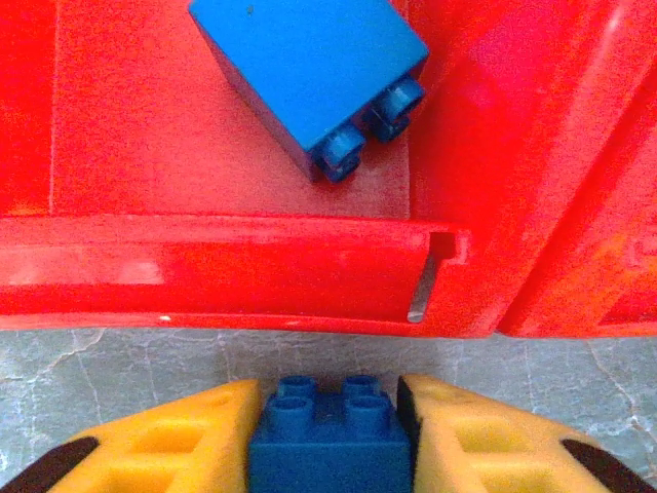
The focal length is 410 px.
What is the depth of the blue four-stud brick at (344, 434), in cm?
8.1
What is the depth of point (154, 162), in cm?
10.9
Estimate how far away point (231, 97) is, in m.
0.110
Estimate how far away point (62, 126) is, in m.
0.109
